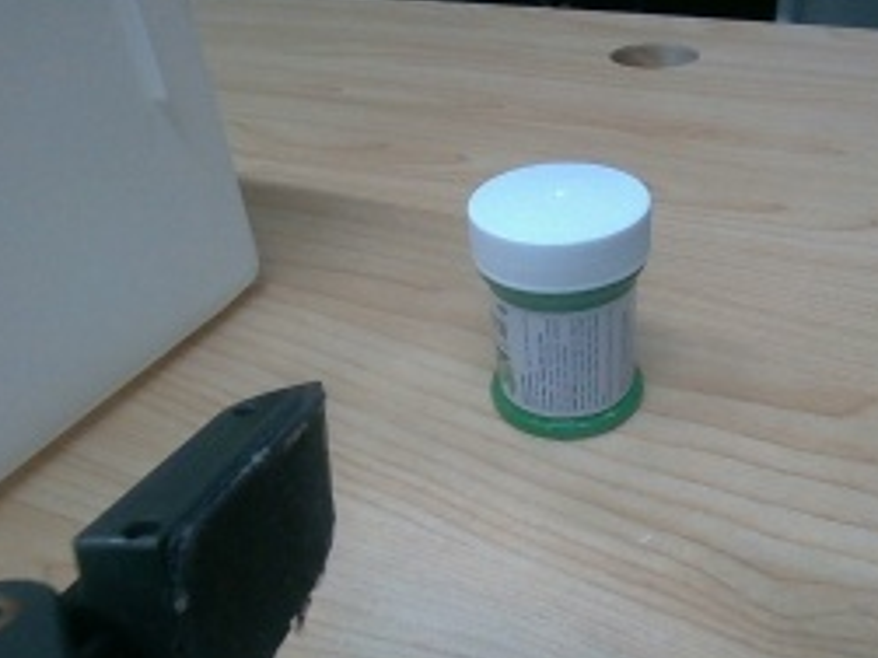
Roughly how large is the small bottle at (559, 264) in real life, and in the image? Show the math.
True size ≈ 6.4 cm
Edge pixels: (559, 162), (559, 435)
Size in pixels = 435 − 162 = 273 px
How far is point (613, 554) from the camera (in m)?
0.158
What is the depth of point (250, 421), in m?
0.084
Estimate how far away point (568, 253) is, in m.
0.154
